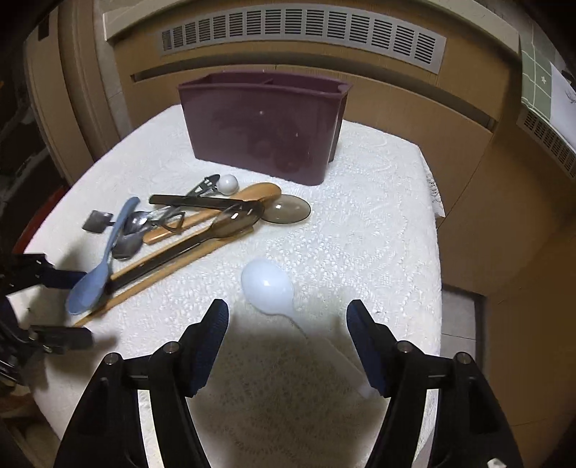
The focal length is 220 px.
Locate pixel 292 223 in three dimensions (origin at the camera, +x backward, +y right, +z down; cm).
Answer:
(-19.8, 0.5, -1.9)

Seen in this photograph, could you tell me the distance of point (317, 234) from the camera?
194 millimetres

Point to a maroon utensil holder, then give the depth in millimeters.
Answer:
[262,124], 190 millimeters

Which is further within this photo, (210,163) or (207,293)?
(210,163)

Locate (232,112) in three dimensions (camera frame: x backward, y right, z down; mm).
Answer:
(-188, -54, -132)

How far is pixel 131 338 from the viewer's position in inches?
5.08

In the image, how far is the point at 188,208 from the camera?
0.206 m

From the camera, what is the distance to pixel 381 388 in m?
0.063

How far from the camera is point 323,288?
0.537 feet

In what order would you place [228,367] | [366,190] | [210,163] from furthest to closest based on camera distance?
[210,163] > [366,190] > [228,367]

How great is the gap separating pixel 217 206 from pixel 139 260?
0.090 meters

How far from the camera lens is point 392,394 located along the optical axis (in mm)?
57

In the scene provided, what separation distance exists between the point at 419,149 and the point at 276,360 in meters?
0.397

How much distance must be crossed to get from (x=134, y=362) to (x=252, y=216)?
14.6 centimetres

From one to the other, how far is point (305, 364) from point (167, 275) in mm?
127

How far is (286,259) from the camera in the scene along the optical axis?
0.584 ft

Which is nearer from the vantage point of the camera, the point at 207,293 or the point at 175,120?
the point at 207,293

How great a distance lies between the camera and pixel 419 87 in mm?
260

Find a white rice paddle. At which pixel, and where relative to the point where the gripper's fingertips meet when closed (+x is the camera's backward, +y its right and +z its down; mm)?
[268, 285], offset (-30, -15, -7)

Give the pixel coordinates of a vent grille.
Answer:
[298, 33]
